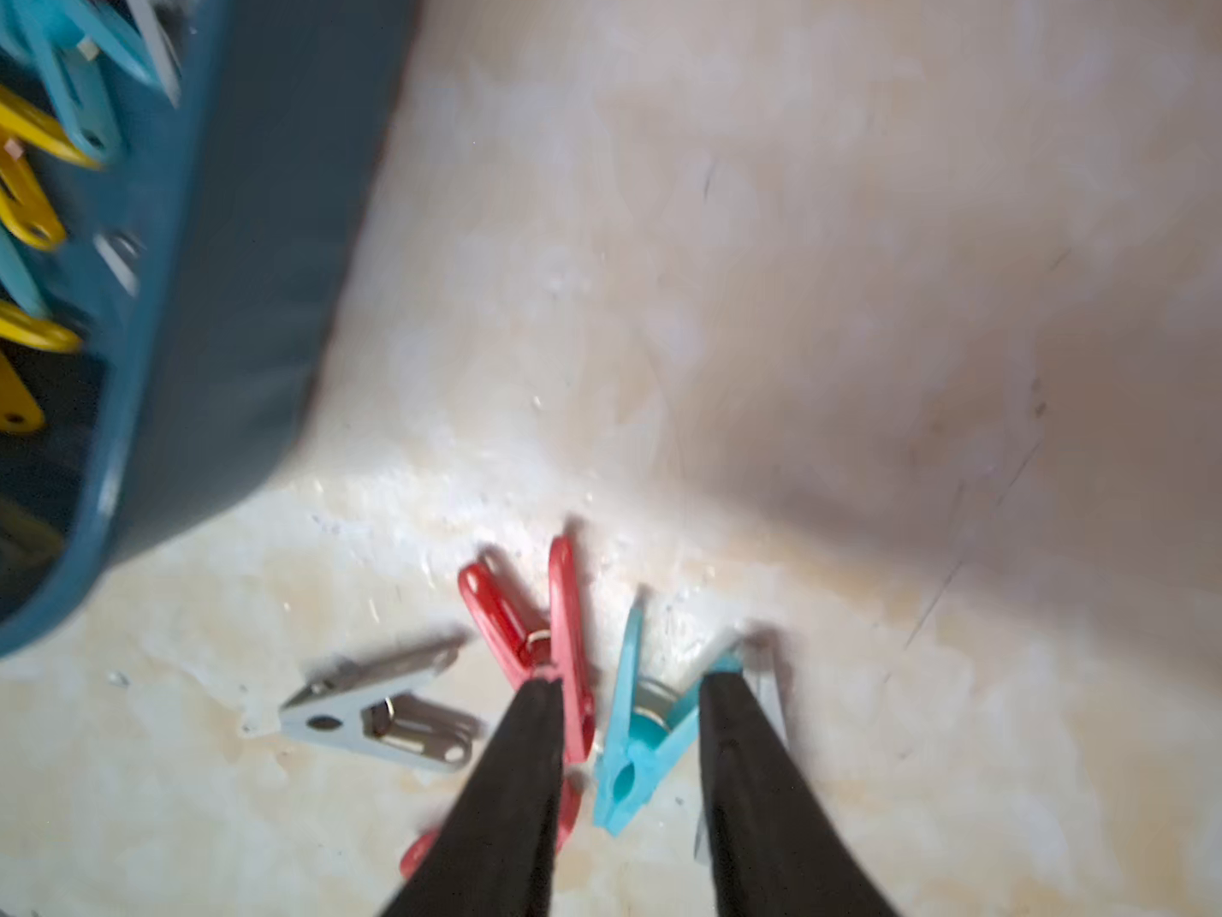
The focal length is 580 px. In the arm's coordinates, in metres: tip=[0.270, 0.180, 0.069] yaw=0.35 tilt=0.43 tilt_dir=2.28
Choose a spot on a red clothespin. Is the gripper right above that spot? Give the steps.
Red clothespin: at (548, 651)
Going straight down, the gripper lands at: (674, 587)
Error right in the picture ~ -0.034 m
Error up in the picture ~ -0.017 m
Picture right, in the arm's axes = (cos(yaw), sin(yaw)) = (cos(0.35), sin(0.35)) = (0.939, 0.343)
Picture up, in the arm's axes = (-sin(yaw), cos(yaw)) = (-0.343, 0.939)
Move = error right * picture right + error up * picture up = -0.034 * (0.939, 0.343) + (-0.017) * (-0.343, 0.939) = (-0.026, -0.028) m
New position = tip + move = (0.270, 0.180) + (-0.026, -0.028) = (0.244, 0.152) m
Length of the move = sqrt((-0.026)**2 + (-0.028)**2) = 0.038 m
Lined up (within 0.02 m)? 0.038 >= 0.02, so no
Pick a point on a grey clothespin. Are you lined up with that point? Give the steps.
Grey clothespin: at (354, 711)
Going straight down, the gripper lands at: (674, 587)
Error right in the picture ~ -0.090 m
Error up in the picture ~ -0.037 m
Picture right, in the arm's axes = (cos(yaw), sin(yaw)) = (cos(0.35), sin(0.35)) = (0.939, 0.343)
Picture up, in the arm's axes = (-sin(yaw), cos(yaw)) = (-0.343, 0.939)
Move = error right * picture right + error up * picture up = -0.090 * (0.939, 0.343) + (-0.037) * (-0.343, 0.939) = (-0.072, -0.066) m
New position = tip + move = (0.270, 0.180) + (-0.072, -0.066) = (0.198, 0.114) m
Length of the move = sqrt((-0.072)**2 + (-0.066)**2) = 0.098 m
Lined up (within 0.02 m)? 0.098 >= 0.02, so no
